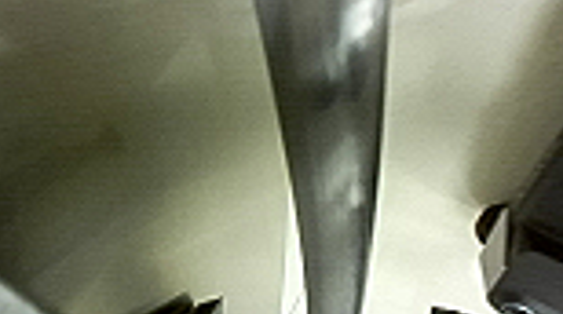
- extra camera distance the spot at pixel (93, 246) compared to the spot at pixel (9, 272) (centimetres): 2.5
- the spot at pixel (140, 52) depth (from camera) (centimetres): 12.0
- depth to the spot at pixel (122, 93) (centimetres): 11.9
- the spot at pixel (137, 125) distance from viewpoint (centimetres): 12.8
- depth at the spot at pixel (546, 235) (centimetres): 59.2
